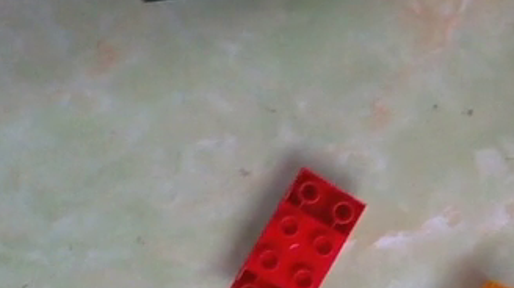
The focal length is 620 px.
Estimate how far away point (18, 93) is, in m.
0.26
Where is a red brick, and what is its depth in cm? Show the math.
Location: (296, 252)
Endpoints: (262, 232), (328, 271)
Size in pixels = √((328 − 262)² + (271 − 232)²) = 77 px
Physical size ≈ 3.2 cm
Depth = focal length × physical size / size in pixels = 620 × 3.2 / 77 = 25.8 cm
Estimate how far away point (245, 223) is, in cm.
27.0
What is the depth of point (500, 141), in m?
0.29
